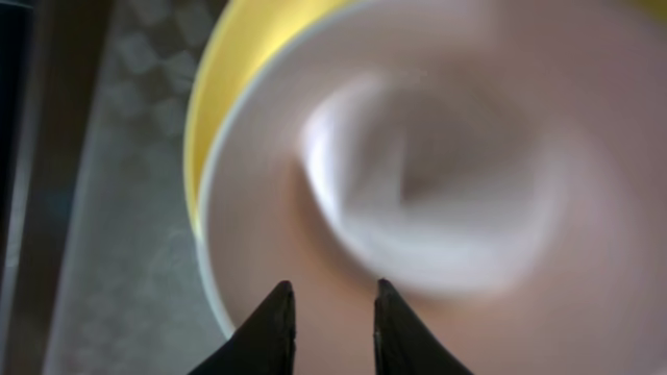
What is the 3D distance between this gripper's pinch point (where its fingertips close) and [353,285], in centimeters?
3.3

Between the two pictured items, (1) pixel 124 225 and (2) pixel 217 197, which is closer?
(2) pixel 217 197

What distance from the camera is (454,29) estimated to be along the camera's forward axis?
100mm

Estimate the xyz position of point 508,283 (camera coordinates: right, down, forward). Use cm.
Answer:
(6.6, 3.6, 12.4)

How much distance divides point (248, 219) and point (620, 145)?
4.89 inches

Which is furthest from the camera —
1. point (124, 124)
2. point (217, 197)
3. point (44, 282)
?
point (44, 282)

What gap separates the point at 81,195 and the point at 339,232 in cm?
11.2

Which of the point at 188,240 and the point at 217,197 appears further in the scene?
the point at 188,240

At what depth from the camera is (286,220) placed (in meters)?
0.12

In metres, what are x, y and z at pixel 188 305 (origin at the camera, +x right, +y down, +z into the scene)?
(-0.065, 0.054, 0.153)

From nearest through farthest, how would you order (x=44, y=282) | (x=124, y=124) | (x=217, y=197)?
(x=217, y=197) → (x=124, y=124) → (x=44, y=282)

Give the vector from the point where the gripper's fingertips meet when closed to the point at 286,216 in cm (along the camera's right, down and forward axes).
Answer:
(-1.6, -2.4, 2.6)

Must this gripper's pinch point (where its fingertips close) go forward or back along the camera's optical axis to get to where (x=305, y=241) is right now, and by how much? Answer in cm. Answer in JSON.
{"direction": "forward", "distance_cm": 2.9}

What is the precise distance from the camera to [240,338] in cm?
6.9

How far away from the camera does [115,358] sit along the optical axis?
0.548ft

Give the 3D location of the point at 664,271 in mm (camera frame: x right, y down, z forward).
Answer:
(109, 28, 109)

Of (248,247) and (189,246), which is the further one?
(189,246)

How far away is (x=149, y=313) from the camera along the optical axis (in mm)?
157

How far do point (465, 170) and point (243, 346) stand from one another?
0.295 ft

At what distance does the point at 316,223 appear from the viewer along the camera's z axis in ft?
0.41

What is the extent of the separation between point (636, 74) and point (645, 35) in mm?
11

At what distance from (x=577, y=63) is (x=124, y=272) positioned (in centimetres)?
19.1

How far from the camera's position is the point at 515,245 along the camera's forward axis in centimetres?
12.2

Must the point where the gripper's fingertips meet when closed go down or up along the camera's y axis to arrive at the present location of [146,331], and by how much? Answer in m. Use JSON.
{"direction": "down", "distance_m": 0.035}

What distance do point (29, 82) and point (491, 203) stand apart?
6.88 inches

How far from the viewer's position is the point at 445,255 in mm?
124

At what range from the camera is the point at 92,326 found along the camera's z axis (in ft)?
0.53
